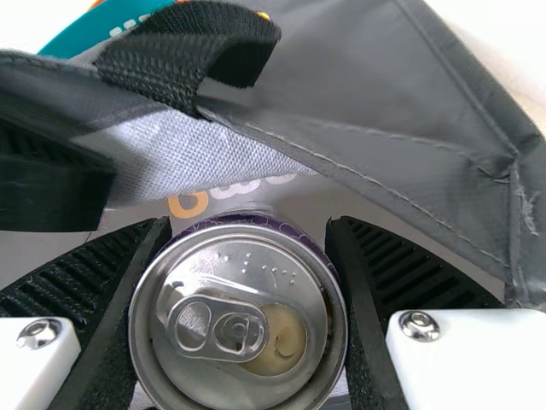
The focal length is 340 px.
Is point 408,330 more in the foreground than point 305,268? yes
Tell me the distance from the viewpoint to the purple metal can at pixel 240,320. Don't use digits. eight centimetres
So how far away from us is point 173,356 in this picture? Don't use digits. eight centimetres
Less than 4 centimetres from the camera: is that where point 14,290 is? no
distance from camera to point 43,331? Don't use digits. six centimetres
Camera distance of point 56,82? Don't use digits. ten centimetres
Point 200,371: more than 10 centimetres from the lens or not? no
